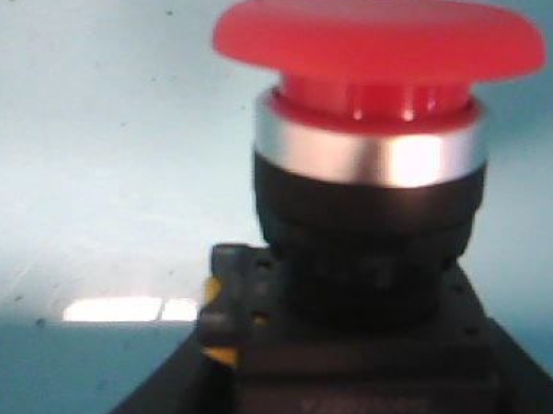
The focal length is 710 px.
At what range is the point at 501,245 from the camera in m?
0.183

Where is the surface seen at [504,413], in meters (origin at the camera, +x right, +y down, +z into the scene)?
(0.028, 0.025, 0.086)

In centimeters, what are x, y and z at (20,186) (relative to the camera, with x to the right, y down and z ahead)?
(-6.4, -0.5, 18.7)

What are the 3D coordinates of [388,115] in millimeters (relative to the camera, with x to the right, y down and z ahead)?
(13, -11, 82)

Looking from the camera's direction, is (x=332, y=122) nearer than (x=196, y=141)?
Yes

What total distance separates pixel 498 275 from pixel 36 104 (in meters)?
0.125

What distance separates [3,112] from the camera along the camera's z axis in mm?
183

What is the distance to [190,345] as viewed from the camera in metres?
0.102

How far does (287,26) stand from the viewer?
0.269ft

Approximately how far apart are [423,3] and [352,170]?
30 mm

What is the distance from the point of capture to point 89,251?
0.189m

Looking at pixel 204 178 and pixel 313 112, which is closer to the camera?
pixel 313 112

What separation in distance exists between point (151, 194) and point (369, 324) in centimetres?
10.7

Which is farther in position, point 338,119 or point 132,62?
point 132,62

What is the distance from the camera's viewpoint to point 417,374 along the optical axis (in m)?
0.088

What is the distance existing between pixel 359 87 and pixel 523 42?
9.1 centimetres

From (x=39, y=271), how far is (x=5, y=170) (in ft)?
0.089

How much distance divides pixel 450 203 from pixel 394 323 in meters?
0.017

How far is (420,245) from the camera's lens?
8.6 centimetres

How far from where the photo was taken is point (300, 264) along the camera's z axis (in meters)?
0.090

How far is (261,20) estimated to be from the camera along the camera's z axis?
85 mm
